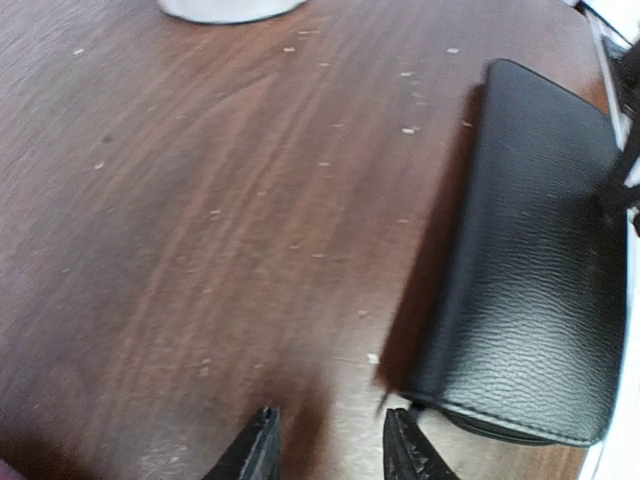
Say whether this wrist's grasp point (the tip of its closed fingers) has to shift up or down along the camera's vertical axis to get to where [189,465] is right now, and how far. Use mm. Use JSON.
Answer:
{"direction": "down", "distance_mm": 34}

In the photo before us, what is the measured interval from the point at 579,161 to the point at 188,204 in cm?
21.5

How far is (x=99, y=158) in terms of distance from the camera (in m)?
0.142

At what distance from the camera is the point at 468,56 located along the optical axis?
0.704 feet

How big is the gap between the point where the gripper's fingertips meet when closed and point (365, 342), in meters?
0.049

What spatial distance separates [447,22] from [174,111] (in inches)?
8.99

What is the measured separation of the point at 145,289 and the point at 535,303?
0.166 metres

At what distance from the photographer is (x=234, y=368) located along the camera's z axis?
125 mm

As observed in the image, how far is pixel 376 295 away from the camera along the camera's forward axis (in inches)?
5.69

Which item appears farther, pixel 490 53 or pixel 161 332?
pixel 490 53

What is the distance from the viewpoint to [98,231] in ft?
0.432

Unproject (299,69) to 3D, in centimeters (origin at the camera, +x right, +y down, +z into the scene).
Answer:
(-1.7, -10.7, 17.9)

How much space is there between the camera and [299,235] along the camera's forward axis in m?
0.147

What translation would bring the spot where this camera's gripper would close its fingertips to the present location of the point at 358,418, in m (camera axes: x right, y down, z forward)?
(0.011, 0.017, 0.034)

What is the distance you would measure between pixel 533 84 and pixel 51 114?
313 mm

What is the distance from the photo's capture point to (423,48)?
0.207 metres

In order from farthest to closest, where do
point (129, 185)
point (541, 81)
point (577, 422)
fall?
1. point (541, 81)
2. point (129, 185)
3. point (577, 422)

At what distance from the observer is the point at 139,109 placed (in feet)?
0.507

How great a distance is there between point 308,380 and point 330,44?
196mm

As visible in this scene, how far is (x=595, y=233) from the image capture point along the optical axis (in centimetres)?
13.8

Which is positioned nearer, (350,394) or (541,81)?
(350,394)

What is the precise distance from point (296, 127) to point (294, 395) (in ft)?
0.418

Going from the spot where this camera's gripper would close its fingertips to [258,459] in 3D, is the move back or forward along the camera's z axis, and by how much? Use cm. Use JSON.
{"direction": "back", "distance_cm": 2.8}

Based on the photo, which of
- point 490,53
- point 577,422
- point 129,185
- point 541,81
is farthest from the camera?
point 490,53

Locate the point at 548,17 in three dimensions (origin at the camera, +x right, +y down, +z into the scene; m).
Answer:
(0.278, -0.293, 0.292)

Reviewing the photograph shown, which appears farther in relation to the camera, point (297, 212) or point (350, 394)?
point (297, 212)

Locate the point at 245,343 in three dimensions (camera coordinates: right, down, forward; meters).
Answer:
(-0.033, 0.038, 0.129)
